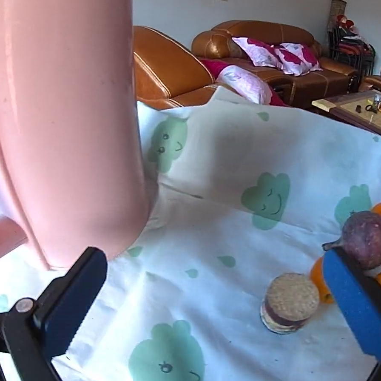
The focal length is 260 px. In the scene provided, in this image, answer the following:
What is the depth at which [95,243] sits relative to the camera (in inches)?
7.28

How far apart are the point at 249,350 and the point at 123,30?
0.213 metres

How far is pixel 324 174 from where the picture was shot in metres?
0.240

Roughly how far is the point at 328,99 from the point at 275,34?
1.476 meters

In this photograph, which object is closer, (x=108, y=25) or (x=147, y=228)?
(x=108, y=25)

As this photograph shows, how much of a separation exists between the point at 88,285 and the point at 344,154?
0.264 metres

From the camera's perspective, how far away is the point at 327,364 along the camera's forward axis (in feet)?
0.416

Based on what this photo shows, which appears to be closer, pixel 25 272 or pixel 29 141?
pixel 29 141

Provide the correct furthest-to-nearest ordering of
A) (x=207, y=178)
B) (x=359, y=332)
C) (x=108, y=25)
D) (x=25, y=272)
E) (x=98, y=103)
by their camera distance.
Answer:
(x=207, y=178), (x=25, y=272), (x=98, y=103), (x=108, y=25), (x=359, y=332)

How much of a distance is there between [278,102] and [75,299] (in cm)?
147.3

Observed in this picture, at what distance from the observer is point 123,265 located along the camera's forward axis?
19.5 cm

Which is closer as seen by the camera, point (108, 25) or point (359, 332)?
point (359, 332)

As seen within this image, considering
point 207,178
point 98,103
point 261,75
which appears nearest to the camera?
point 98,103

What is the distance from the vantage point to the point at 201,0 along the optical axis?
2.065 m

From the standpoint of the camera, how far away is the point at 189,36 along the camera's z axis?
7.389 ft

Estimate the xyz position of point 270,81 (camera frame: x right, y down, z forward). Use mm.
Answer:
(611, -844, 1832)

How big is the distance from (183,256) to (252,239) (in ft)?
0.204

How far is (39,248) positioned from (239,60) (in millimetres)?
2293

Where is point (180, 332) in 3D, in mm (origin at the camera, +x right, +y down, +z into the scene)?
(-8, 91, 149)

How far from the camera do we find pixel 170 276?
0.591ft

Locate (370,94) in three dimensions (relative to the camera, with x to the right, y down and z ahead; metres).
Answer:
(1.567, -0.835, 1.771)

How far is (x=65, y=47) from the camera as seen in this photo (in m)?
0.106

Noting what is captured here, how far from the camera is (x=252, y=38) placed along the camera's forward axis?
2.277 meters
